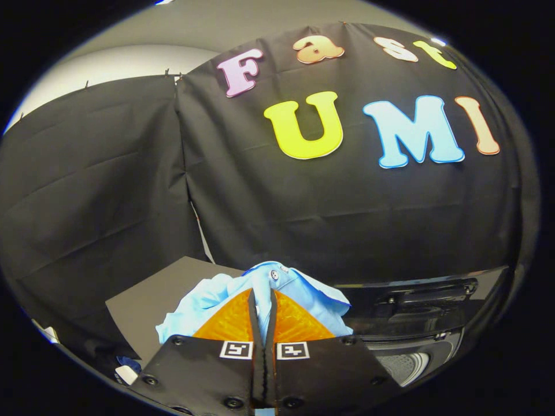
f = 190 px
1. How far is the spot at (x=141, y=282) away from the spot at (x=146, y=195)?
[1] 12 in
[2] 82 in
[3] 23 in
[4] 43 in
3
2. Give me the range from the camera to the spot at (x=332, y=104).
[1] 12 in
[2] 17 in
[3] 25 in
3
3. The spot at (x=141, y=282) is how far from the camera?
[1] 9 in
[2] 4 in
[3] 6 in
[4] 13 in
4
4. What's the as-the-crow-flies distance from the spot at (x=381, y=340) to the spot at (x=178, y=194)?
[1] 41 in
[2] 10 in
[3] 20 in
1
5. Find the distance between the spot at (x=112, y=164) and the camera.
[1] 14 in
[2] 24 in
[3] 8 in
2
